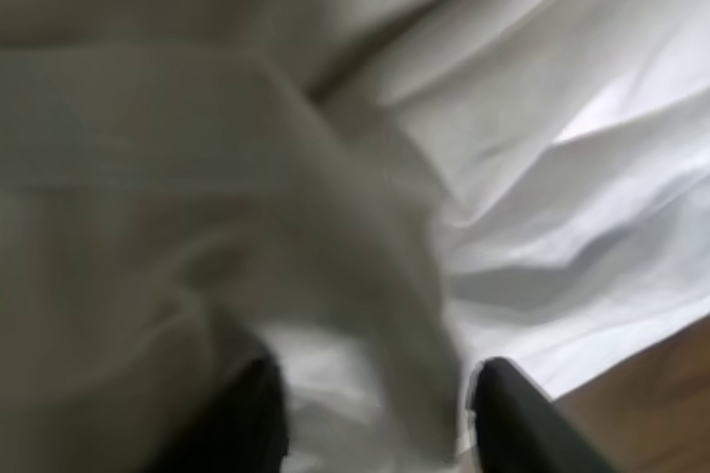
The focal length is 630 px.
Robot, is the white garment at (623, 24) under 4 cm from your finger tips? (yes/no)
No

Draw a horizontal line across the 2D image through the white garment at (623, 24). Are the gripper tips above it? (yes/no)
No

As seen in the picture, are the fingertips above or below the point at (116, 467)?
Above

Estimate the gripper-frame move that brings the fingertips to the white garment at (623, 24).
Right by 4.3 cm, up by 4.6 cm, forward by 4.0 cm

